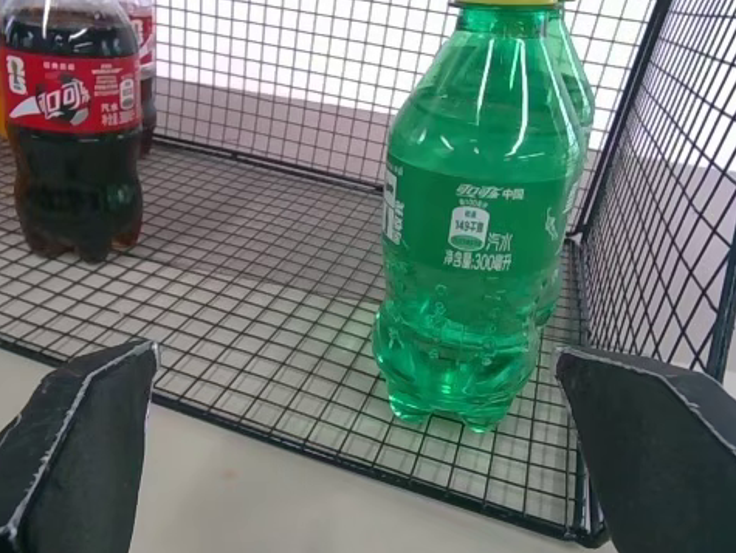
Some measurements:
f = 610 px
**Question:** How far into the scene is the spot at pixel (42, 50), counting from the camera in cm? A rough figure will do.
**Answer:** 25 cm.

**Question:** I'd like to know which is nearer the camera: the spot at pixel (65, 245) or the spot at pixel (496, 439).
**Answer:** The spot at pixel (496, 439).

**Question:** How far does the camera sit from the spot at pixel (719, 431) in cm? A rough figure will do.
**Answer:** 7 cm.

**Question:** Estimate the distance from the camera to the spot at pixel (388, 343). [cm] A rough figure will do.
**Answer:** 22 cm.

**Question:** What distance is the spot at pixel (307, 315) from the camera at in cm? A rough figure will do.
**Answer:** 29 cm.

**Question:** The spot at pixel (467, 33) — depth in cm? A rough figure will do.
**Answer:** 19 cm.

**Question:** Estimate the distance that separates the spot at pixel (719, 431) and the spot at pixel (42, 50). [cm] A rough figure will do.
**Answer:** 28 cm.

